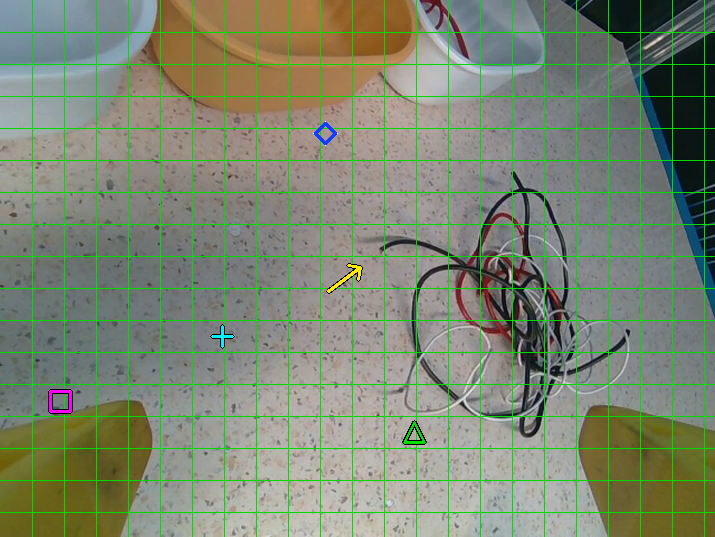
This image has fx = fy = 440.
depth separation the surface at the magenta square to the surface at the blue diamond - 121 mm
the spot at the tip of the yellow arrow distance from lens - 279 mm
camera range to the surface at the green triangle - 264 mm
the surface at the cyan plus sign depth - 219 mm
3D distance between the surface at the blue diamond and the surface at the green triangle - 202 mm
